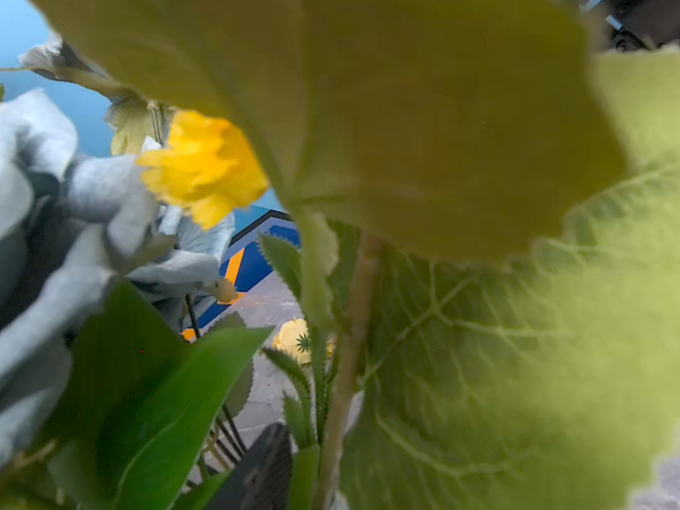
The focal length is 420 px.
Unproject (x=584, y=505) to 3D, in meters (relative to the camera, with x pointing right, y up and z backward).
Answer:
(0.033, -0.031, -0.057)

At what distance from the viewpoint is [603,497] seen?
55 mm

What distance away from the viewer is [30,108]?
0.355ft

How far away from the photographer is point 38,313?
8.1cm

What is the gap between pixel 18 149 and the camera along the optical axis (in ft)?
0.326

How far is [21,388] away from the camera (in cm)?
8.6

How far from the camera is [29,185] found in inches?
3.64

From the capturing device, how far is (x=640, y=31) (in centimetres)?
17.0

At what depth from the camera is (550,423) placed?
2.28 inches

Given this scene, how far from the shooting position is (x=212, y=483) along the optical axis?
132 mm
